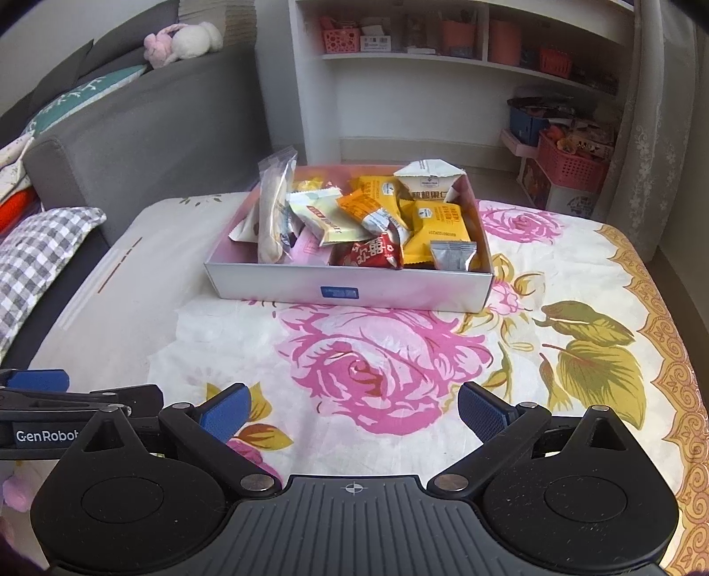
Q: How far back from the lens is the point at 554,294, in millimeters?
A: 288 mm
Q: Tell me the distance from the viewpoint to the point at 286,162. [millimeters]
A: 284 mm
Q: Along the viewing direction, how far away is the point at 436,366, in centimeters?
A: 25 cm
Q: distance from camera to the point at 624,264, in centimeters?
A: 32 cm
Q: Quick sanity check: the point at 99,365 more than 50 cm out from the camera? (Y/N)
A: N
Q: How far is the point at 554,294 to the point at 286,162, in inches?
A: 11 in
